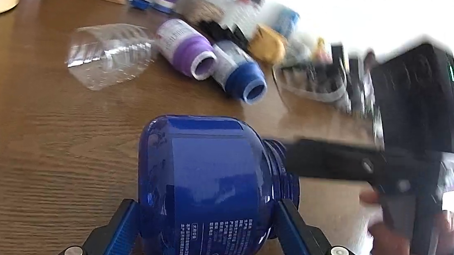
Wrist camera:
At a 3cm opening, is the purple bottle at (185, 49) too wide for the gripper fingers? Answer: yes
Looking from the blue bottle at (241, 71) in the image, is the dark blue wide-mouth jar up or down? Answer: down
If a person carried the purple bottle at (185, 49) to the dark blue wide-mouth jar, would they be moving it farther from the camera or closer to the camera? Answer: closer
In image coordinates, must the purple bottle at (185, 49) move up or down to reach the dark blue wide-mouth jar? Answer: down
